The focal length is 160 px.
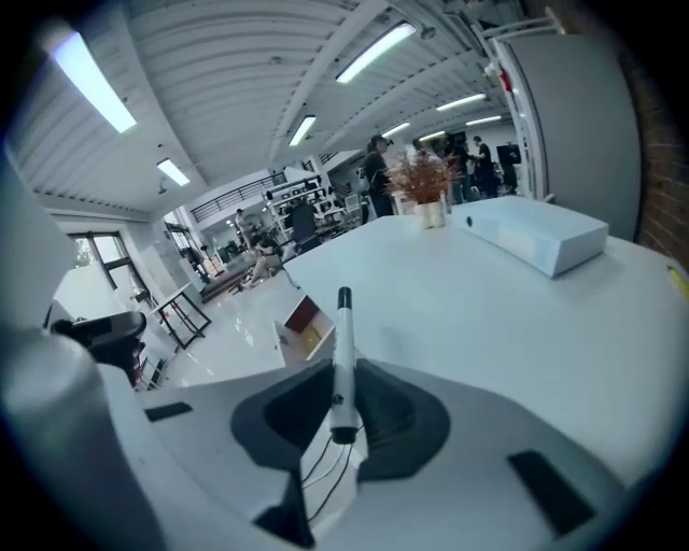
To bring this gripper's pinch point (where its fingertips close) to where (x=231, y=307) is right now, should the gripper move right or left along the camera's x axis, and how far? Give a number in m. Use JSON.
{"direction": "left", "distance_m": 2.043}

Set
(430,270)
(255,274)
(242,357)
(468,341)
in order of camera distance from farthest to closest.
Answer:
(255,274), (242,357), (430,270), (468,341)

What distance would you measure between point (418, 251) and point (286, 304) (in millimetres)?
1931

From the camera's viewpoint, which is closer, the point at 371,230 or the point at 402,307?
the point at 402,307

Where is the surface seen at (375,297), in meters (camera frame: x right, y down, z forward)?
(0.050, 0.030, 0.283)

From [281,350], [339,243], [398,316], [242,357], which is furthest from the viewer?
[242,357]

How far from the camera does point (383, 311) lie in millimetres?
246

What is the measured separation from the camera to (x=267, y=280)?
3.144 m

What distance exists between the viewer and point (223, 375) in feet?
3.911

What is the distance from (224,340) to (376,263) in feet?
7.254

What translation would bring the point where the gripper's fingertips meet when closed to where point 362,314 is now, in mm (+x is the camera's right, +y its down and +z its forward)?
(32, 2, 151)

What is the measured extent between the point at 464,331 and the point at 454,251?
0.227 metres

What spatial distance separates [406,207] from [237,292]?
3.610 meters

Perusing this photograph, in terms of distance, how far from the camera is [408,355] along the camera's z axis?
0.169m

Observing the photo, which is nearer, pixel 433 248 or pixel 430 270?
pixel 430 270

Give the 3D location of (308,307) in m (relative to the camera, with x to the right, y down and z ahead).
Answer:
(-0.179, 0.127, 0.752)

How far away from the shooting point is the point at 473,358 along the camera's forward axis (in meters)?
0.133

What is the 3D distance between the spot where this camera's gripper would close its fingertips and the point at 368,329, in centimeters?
12.7

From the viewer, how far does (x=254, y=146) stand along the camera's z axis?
2.915 m

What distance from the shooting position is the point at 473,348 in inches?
5.60

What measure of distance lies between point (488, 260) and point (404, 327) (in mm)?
220

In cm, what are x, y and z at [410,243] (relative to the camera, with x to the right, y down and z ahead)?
(17.9, -10.2, 43.3)

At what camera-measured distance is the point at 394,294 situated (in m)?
0.272

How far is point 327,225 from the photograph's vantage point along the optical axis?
4801mm

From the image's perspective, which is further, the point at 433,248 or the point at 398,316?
the point at 433,248

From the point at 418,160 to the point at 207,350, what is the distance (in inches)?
103.86

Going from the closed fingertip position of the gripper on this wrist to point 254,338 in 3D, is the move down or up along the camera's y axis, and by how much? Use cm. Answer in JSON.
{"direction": "down", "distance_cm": 57.4}
